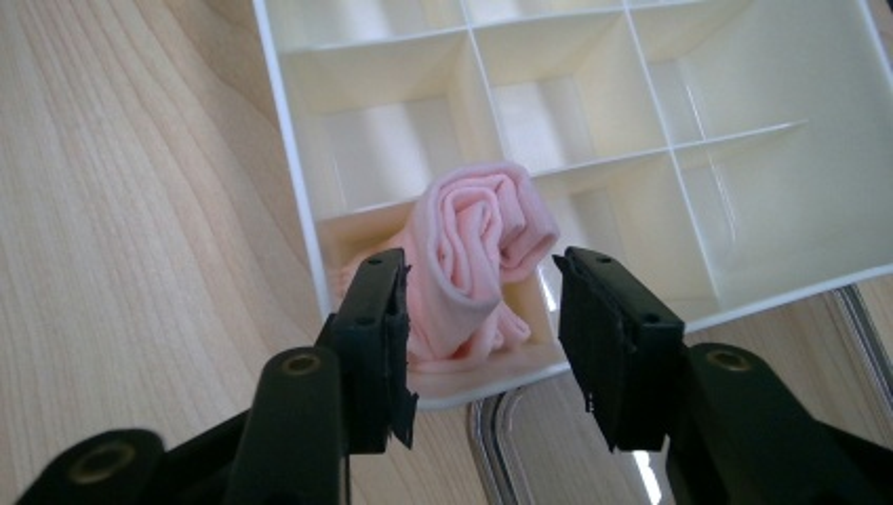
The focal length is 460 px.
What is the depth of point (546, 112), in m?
0.214
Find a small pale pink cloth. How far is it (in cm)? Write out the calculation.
Position in the image: (474, 238)
Edge pixels: (445, 175), (500, 348)
Span in pixels = sqrt((500 - 445)^2 + (348 - 175)^2) = 182 px
Physical span ≈ 5.6 cm
Distance from the camera = focal length * physical span / span in pixels = 460 * 5.6 / 182 = 14.2 cm
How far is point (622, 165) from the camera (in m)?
0.175
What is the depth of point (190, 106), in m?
0.191
